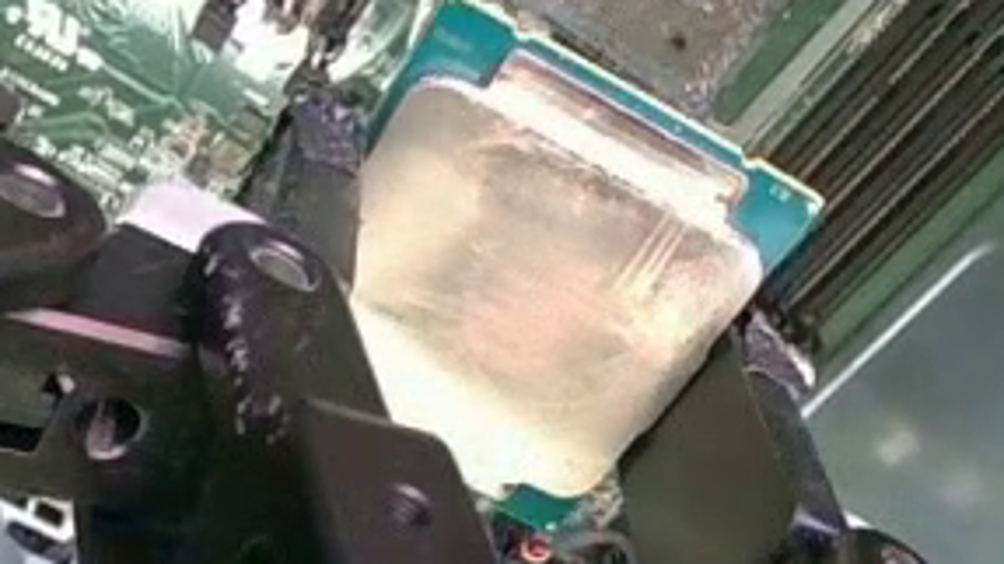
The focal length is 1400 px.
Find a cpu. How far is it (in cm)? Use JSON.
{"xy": [547, 250], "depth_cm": 14.1}
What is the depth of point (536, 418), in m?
0.15
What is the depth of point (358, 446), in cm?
9.0
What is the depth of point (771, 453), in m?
0.13
